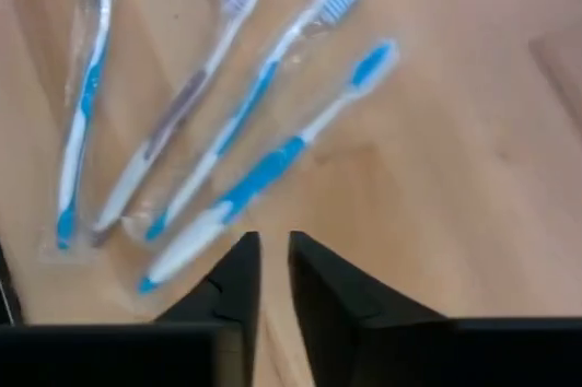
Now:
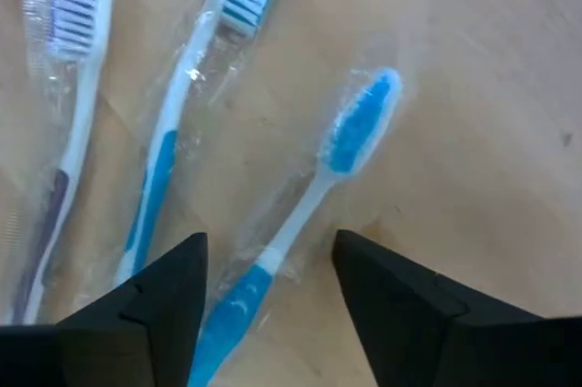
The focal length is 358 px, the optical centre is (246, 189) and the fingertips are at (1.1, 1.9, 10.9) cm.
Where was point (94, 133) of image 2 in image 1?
[227, 56]
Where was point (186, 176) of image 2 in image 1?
[274, 91]
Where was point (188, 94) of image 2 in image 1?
[293, 43]
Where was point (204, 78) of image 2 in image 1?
[303, 37]
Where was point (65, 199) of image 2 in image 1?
[201, 84]
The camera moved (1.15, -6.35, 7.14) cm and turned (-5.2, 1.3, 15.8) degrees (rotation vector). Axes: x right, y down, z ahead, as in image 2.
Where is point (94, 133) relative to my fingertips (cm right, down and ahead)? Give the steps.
In image 1: (227, 56)
Lens distortion: small
Corrected for the turn = (227, 56) rotated by (5.2, -1.3, -15.8) degrees = (177, 30)
Shift in y = 30 - 133 = -103 px
Pixels from centre = 30 - 189 = -159 px
Depth = (focal length * move down - pixels from centre * move ahead) / shift = (358 * (-6.35) - (-159) * 7.14) / (-103) = (-2273.3 - (-1135.26)) / (-103) = -1138.04 / (-103) = 11.0 cm
Right of the camera = (x - centre x) * depth / focal length = (94 - 246) * 11.0 / 358 = -4.7 cm
Down from the camera = (y - centre y) * depth / focal length = (133 - 189) * 11.0 / 358 = -1.7 cm
From the fingertips = (right, down, depth) - fingertips = (-4.7, -1.7, 11.0) - (1.1, 1.9, 10.9) = (-5.8, -3.6, 0.1) cm
Between the fingers? no
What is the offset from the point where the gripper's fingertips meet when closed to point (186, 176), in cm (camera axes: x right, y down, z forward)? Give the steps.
In image 1: (274, 91)
Lens distortion: small
Corrected for the turn = (274, 91) rotated by (5.2, -1.3, -15.8) degrees = (234, 53)
Shift in y = 53 - 176 = -123 px
Pixels from centre = 53 - 189 = -136 px
Depth = (focal length * move down - pixels from centre * move ahead) / shift = (358 * (-6.35) - (-136) * 7.14) / (-123) = (-2273.3 - (-971.04)) / (-123) = -1302.26 / (-123) = 10.6 cm
Right of the camera = (x - centre x) * depth / focal length = (186 - 246) * 10.6 / 358 = -1.8 cm
Down from the camera = (y - centre y) * depth / focal length = (176 - 189) * 10.6 / 358 = -0.4 cm
From the fingertips = (right, down, depth) - fingertips = (-1.8, -0.4, 10.6) - (1.1, 1.9, 10.9) = (-2.9, -2.3, -0.3) cm
Between the fingers? no
